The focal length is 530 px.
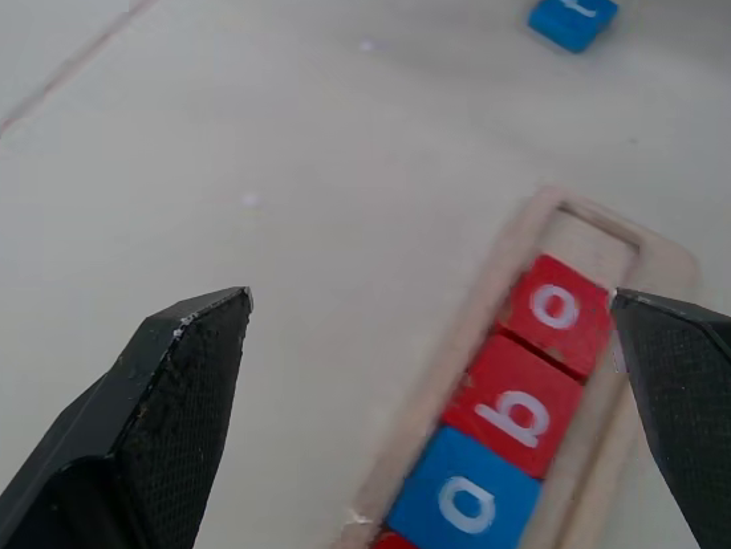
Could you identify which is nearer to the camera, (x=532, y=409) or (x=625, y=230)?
(x=532, y=409)

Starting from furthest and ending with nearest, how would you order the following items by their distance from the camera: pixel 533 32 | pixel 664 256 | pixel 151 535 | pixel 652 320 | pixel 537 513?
pixel 533 32 → pixel 664 256 → pixel 537 513 → pixel 652 320 → pixel 151 535

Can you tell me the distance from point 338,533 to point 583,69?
201 mm

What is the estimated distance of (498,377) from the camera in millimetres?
149

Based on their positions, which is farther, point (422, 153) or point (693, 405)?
point (422, 153)

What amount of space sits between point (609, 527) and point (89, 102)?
0.731ft

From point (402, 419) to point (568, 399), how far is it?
0.157 feet

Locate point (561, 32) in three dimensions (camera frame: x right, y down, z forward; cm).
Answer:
(8.4, -10.4, 21.9)

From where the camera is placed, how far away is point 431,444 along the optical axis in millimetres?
141

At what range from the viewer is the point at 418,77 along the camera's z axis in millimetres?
208

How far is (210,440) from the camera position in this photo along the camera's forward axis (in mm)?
81

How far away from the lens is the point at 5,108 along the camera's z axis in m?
0.19

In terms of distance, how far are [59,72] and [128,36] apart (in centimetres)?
3.0

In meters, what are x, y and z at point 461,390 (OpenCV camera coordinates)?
(0.027, 0.033, 0.147)

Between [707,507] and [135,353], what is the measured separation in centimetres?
8.2

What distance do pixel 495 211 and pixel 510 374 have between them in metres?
0.06

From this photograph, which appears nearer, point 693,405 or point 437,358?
point 693,405

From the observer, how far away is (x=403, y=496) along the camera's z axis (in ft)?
0.44

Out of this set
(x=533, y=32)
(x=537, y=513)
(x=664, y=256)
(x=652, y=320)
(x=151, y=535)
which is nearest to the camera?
(x=151, y=535)

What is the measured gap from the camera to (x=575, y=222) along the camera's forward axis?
0.18 metres

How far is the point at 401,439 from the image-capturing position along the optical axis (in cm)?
14.6

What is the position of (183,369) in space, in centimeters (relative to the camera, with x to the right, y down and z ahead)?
(-2.5, 1.3, 7.2)

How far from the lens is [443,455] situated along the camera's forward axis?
0.14m
